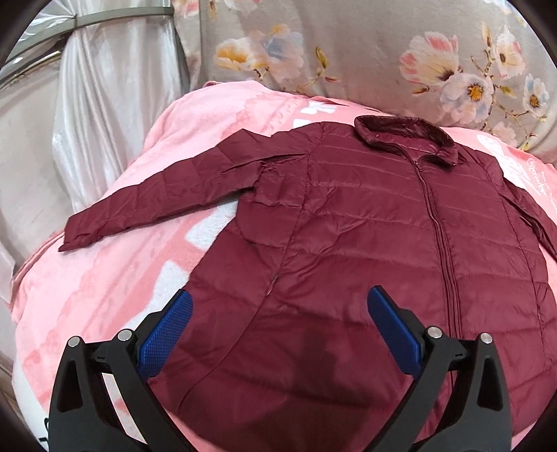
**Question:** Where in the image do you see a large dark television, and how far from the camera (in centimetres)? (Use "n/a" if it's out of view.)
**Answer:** n/a

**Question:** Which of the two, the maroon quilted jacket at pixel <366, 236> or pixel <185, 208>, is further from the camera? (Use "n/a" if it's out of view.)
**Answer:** pixel <185, 208>

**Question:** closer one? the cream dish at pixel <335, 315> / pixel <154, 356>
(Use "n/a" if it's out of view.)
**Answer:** n/a

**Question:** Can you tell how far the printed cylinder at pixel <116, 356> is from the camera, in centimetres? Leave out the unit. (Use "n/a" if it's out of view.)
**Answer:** n/a

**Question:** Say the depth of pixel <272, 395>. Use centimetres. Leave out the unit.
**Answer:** 10.6

